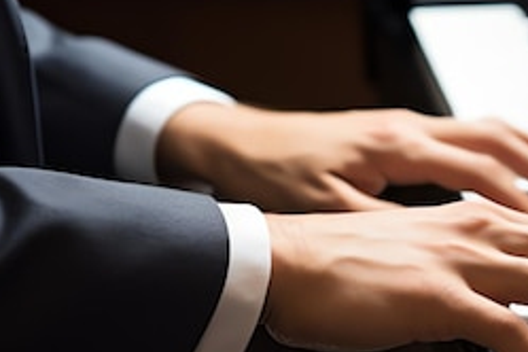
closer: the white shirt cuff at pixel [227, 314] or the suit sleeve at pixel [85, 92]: The white shirt cuff
